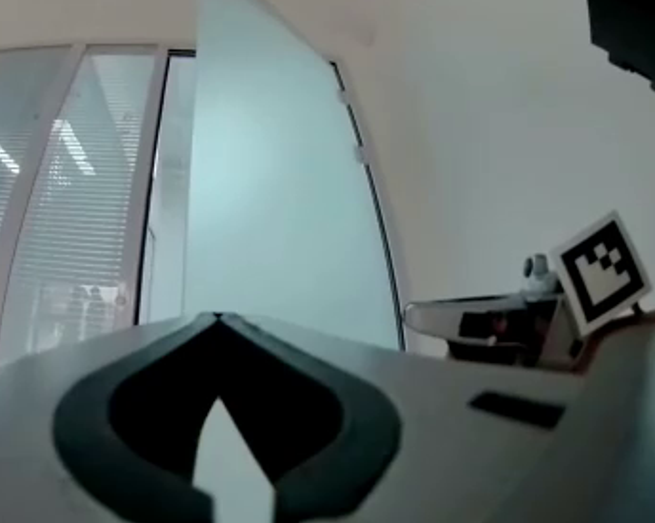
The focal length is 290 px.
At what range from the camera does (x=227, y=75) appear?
0.524 m

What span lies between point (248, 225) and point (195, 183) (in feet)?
0.459

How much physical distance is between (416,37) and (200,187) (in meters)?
1.411

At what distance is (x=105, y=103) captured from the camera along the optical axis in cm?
79.0

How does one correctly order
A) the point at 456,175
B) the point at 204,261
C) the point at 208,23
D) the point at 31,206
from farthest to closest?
the point at 456,175
the point at 31,206
the point at 208,23
the point at 204,261

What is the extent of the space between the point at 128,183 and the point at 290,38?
900 mm

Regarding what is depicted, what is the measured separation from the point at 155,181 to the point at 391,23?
5.053 feet

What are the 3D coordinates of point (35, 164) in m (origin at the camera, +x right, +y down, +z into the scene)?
(-1.035, -0.288, 0.639)

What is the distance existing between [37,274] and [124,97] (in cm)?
79.1

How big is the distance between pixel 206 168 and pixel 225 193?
0.183ft

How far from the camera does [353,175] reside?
1.153 metres

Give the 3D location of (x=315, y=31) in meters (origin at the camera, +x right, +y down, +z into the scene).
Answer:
(0.020, -1.301, 1.342)

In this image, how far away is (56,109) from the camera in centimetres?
68.8

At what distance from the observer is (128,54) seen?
86.3 cm

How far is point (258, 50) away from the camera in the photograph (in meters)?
0.686

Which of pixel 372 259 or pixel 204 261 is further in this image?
pixel 372 259

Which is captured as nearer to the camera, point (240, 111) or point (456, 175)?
point (240, 111)

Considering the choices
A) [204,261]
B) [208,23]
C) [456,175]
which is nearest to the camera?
[204,261]

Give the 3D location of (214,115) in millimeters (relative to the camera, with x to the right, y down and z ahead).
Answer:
(-204, -275, 464)

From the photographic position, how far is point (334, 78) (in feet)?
4.249

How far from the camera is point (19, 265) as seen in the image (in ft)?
1.957

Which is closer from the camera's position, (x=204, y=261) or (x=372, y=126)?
(x=204, y=261)

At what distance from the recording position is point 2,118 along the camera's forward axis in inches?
22.43
